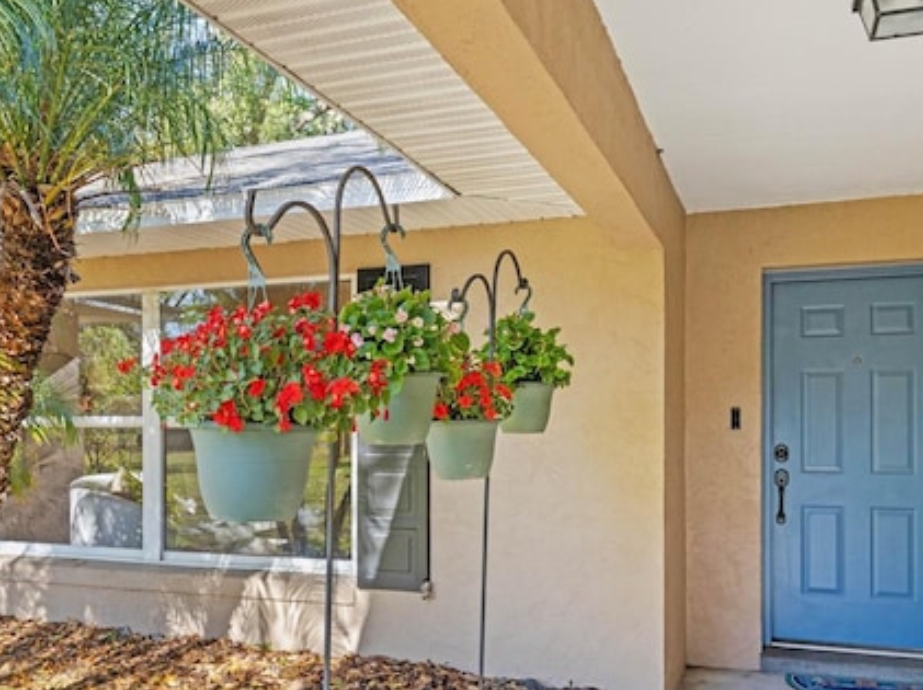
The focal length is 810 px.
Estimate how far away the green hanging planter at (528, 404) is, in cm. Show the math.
Opposite edges: (502, 422), (549, 422)
Real size ~ 17.2 cm
Size in pixels = 549 - 502 = 47 px
Distance = focal length * real size / size in pixels = 810 * 17.2 / 47 = 296.4 cm
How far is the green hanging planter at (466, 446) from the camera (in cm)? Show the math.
Opposite edges: (426, 448), (495, 448)
Real size ~ 21.2 cm
Size in pixels = 495 - 426 = 69 px
Distance = focal length * real size / size in pixels = 810 * 21.2 / 69 = 248.9 cm
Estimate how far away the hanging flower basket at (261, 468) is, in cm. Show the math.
Opposite edges: (190, 437), (318, 437)
Real size ~ 27.3 cm
Size in pixels = 318 - 190 = 128 px
Distance = focal length * real size / size in pixels = 810 * 27.3 / 128 = 172.8 cm
